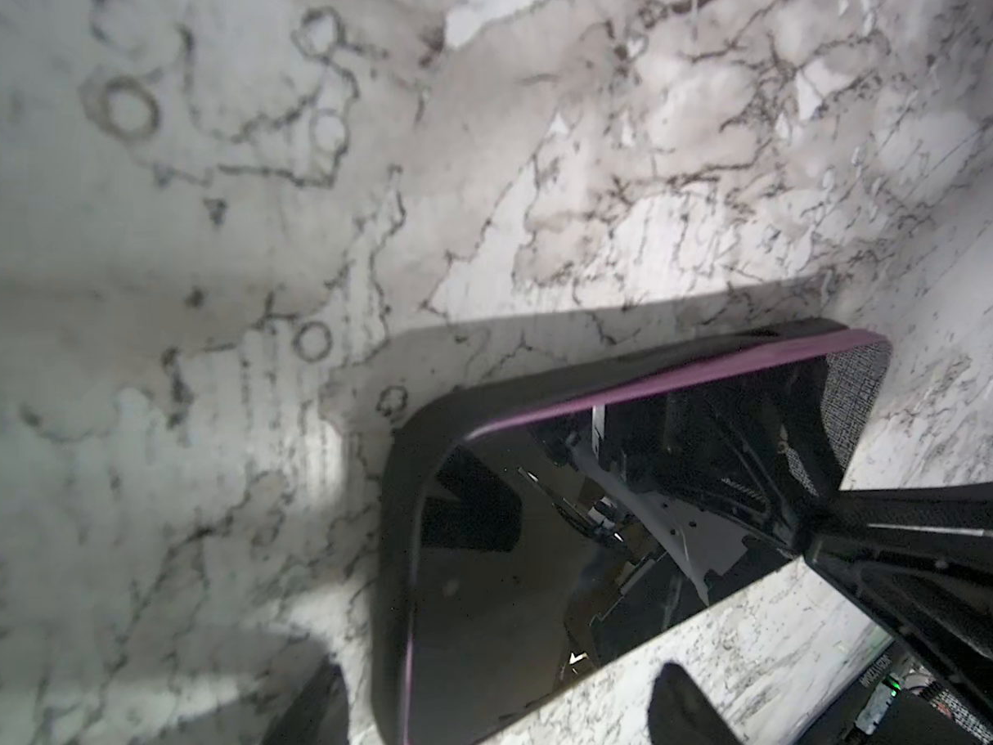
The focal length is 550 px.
required lateral move for the black phone case at x=398, y=477 = Left.
Image vertical correction to aim the jaws at the black phone case at x=398, y=477 = Up.
forward gap from the jaw tips along the gripper's pointing direction to the black phone case at x=398, y=477 = 1 cm.
